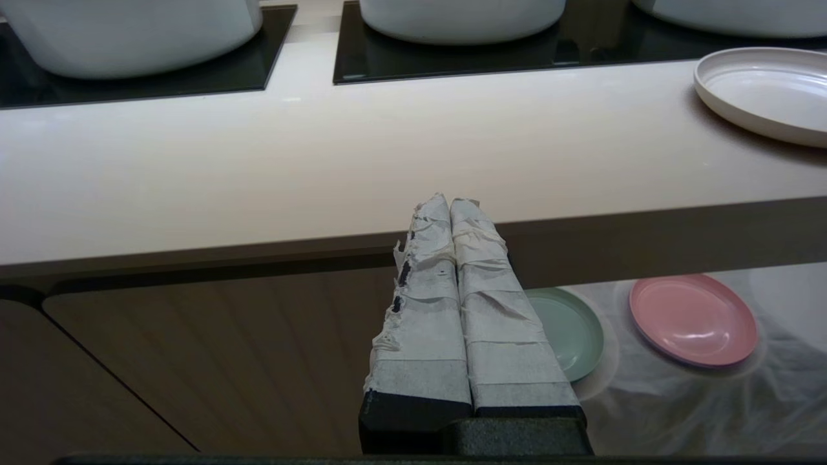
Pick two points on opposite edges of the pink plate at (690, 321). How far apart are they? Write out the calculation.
Actual span ≈ 19.9 cm
Edges: (637, 326), (752, 316)
Apparent span = √((752 - 637)² + (326 - 316)²) = 115 px
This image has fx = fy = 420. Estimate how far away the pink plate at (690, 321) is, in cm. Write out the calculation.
Distance = focal length · actual span / apparent span = 420 · 19.9 / 115 = 72.7 cm
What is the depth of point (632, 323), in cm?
72.3
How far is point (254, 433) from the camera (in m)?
0.551
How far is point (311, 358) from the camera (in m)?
0.436
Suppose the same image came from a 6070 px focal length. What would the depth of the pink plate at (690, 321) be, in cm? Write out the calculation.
Distance = focal length · actual span / apparent span = 6070 · 19.9 / 115 = 1050.4 cm
